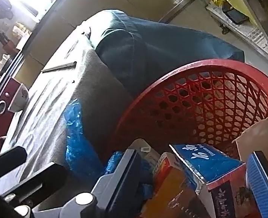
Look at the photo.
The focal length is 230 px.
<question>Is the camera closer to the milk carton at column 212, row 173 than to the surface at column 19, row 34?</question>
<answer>yes</answer>
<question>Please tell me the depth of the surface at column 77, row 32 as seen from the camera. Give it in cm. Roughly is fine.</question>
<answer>71cm</answer>
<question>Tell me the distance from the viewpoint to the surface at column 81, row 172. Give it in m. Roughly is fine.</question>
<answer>0.24m</answer>
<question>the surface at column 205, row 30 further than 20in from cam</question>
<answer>yes</answer>
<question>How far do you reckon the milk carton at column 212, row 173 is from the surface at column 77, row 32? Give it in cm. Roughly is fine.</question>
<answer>66cm</answer>
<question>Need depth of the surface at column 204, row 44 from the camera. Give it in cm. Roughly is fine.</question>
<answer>44cm</answer>
